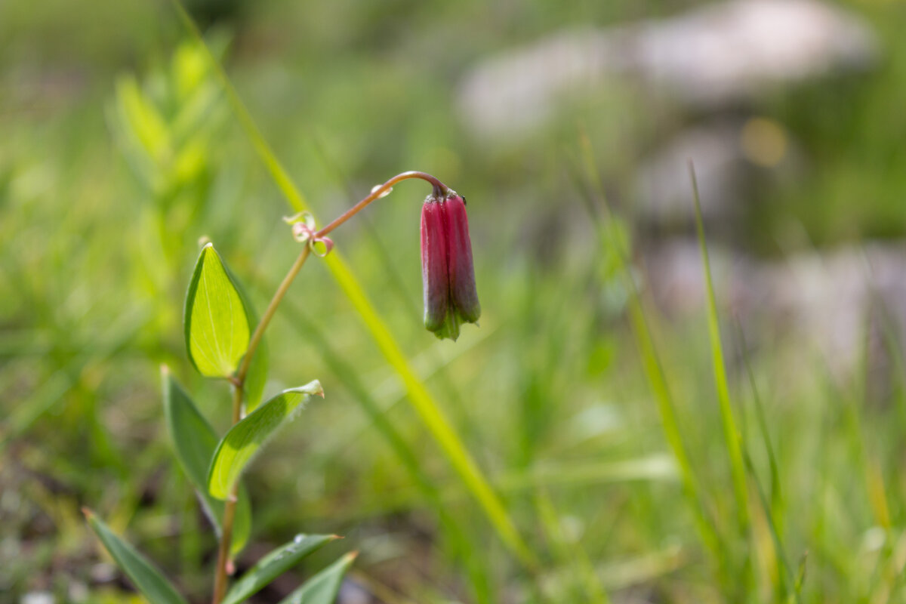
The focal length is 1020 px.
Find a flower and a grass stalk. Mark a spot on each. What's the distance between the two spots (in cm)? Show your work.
Flower: at (447, 266), depth ≈ 18.3 cm
Grass stalk: at (652, 366), depth ≈ 24.9 cm
Gap in the image plane ≈ 5.4 cm
Depth gap = 24.9 - 18.3 = 6.6 cm
Straight-line distance = √(gap in the image plane² + depth gap²) = √(5.4² + 6.6²) = 8.5 cm
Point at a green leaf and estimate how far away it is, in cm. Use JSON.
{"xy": [200, 457], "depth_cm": 19.8}
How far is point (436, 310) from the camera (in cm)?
18.3
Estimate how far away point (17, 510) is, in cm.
27.4
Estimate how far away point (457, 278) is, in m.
0.183
